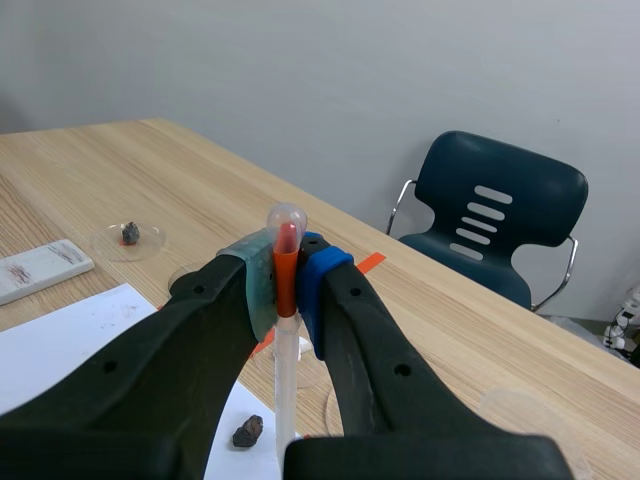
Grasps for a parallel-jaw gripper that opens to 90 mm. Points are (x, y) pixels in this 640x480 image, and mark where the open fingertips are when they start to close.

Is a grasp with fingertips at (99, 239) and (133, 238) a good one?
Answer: No

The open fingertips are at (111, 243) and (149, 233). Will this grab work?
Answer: Yes

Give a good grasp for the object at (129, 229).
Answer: [[114, 239], [147, 237]]

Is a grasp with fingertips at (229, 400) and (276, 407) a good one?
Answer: No

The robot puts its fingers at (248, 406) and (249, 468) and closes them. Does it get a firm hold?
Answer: Yes

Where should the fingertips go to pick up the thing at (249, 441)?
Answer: [[222, 432], [273, 438]]

